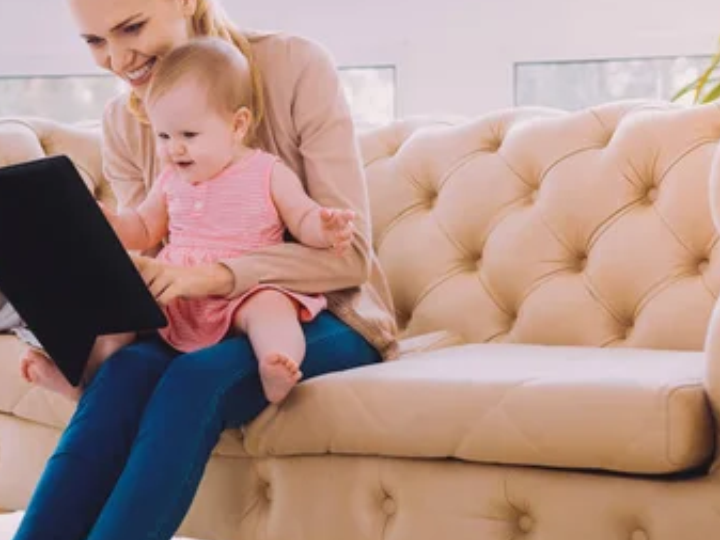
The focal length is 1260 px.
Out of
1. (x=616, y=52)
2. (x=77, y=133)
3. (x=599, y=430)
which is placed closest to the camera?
(x=599, y=430)

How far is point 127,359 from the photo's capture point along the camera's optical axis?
1.58 metres

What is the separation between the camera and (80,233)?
1.49 meters

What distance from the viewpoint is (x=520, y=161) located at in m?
2.14

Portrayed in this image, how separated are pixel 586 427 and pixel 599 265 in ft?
1.95

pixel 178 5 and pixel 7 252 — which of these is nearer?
pixel 7 252

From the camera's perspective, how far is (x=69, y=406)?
6.41 feet

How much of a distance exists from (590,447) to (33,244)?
69cm

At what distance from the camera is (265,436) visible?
166cm

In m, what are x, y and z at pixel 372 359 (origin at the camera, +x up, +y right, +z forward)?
(-0.13, 0.02, 1.81)

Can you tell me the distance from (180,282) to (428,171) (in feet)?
2.32

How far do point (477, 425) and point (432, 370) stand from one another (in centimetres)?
15

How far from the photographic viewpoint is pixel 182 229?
1.78 meters

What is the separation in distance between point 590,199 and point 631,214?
72mm

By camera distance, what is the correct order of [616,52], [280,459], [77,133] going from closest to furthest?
[280,459], [77,133], [616,52]

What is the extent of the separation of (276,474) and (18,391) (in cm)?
57

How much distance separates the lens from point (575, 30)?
3.23 metres

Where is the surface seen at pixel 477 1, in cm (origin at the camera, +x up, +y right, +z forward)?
(69, 30, 328)

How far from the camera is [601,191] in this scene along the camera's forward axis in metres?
2.02

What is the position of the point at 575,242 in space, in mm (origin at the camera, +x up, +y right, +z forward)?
(45, 349, 2036)

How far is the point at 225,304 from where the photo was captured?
1706mm

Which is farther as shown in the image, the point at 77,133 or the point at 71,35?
the point at 71,35
